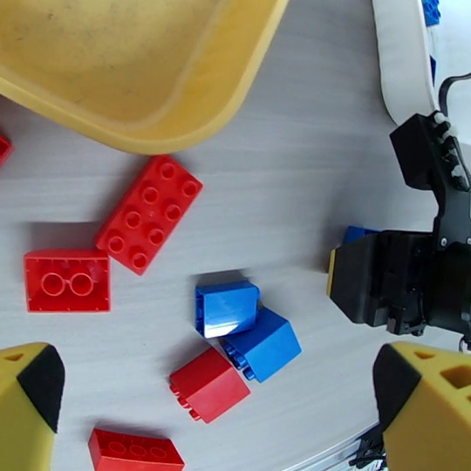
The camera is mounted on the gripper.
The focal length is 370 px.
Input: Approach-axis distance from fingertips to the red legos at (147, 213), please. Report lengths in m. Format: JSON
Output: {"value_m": 0.115}
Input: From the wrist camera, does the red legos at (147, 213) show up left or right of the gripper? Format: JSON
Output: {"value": "left"}
